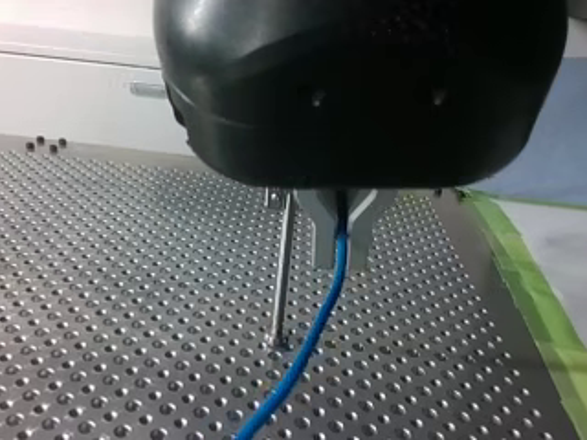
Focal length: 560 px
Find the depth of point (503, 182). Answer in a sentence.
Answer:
From where the picture was taken, point (503, 182) is about 87.0 cm away.
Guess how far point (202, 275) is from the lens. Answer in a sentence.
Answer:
Seen from the camera, point (202, 275) lies at a depth of 47.3 cm.
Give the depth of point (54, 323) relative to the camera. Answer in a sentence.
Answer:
The range from the camera to point (54, 323) is 39.3 cm.
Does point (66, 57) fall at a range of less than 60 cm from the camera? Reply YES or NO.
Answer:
NO
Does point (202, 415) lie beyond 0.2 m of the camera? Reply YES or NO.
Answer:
YES
